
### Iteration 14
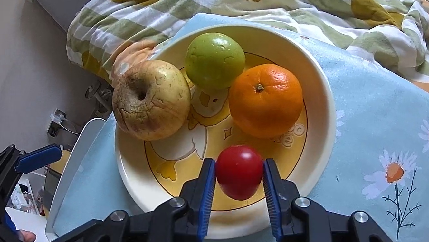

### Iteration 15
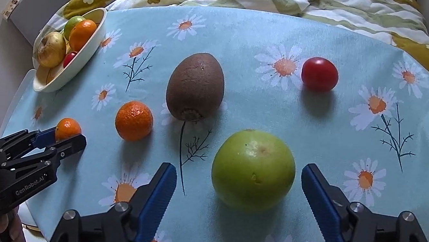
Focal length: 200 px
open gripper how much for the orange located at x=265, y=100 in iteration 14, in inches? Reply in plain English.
It measures about 2.3 inches.
